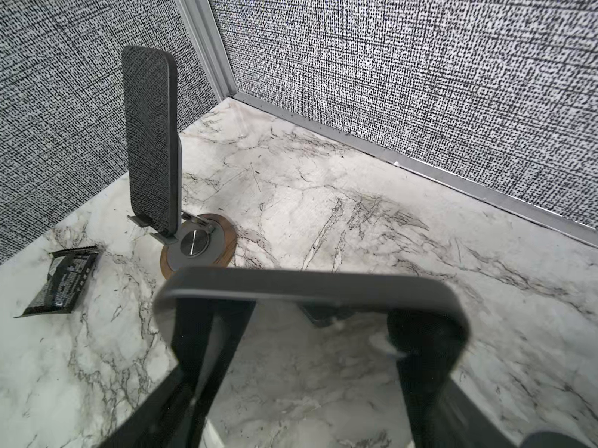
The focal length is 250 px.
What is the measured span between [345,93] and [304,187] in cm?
15.7

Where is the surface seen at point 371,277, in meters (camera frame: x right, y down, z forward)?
(0.015, 0.010, 0.053)

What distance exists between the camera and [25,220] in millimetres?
413

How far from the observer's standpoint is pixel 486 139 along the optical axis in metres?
0.284

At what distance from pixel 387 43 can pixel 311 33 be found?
11.8 centimetres

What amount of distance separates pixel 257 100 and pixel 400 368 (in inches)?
21.03

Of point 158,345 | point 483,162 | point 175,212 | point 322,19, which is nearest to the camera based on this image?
point 175,212

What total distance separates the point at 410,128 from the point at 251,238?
0.839 ft

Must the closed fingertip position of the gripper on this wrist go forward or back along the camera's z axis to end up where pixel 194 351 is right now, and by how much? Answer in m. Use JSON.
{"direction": "back", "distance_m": 0.028}

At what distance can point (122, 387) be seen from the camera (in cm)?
24.5

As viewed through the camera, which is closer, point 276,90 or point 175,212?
point 175,212

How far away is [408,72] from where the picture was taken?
296 millimetres

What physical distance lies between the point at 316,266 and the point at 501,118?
0.817 feet

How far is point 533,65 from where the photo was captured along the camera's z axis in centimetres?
22.0

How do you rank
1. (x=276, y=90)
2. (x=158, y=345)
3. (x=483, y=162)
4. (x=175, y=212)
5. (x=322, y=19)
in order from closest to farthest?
(x=175, y=212) < (x=158, y=345) < (x=483, y=162) < (x=322, y=19) < (x=276, y=90)

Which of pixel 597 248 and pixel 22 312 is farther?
pixel 22 312

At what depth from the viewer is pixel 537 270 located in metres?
0.234

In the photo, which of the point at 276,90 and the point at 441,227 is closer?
the point at 441,227

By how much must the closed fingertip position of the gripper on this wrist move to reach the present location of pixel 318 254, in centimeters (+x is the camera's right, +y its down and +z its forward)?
(2.1, -1.6, 18.7)

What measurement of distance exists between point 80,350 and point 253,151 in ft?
1.003

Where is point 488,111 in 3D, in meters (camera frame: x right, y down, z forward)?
(0.207, -0.115, 0.265)

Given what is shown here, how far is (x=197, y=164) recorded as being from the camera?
0.402 metres

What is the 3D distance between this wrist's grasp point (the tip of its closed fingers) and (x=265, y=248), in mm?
207

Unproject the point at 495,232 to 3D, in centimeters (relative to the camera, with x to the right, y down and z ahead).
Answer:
(20.7, 0.8, 26.0)

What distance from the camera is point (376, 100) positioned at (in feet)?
1.138

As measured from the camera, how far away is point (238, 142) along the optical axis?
0.415m

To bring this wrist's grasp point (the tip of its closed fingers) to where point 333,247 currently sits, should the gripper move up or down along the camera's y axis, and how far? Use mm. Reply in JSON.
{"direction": "up", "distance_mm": 23}
